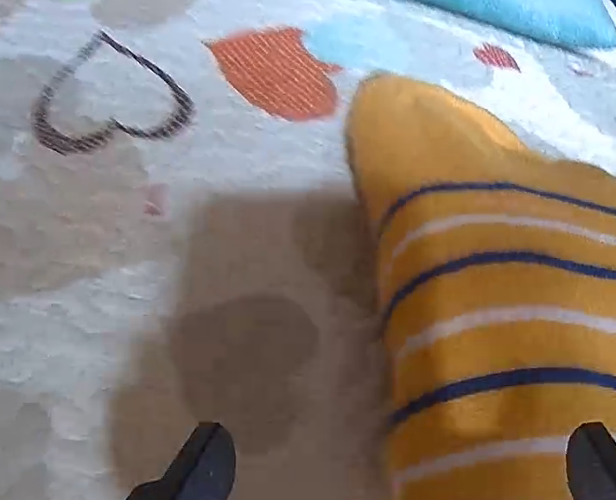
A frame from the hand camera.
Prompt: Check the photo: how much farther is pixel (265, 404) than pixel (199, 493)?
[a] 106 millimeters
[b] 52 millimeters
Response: a

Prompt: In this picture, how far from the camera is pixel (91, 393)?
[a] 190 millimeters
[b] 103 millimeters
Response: a

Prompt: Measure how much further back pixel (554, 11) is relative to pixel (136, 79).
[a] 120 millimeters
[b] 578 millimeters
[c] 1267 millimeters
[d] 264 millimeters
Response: a

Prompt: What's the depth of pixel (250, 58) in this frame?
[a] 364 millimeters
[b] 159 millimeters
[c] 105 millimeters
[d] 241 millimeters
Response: a

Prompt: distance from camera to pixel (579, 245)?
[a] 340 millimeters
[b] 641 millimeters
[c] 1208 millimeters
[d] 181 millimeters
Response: d

